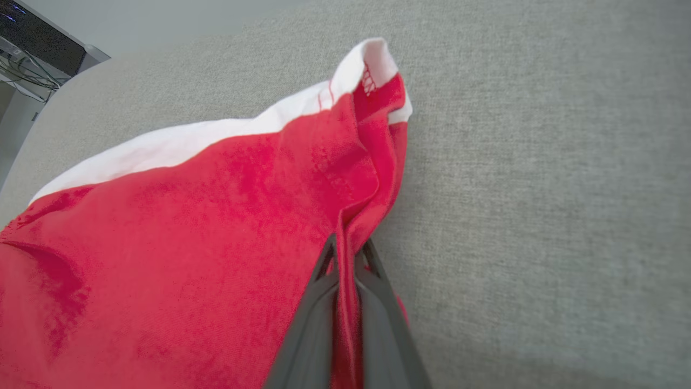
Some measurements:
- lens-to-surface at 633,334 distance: 79 mm
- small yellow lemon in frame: no
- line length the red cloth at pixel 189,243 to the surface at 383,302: 116 mm
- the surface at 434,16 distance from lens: 156 mm
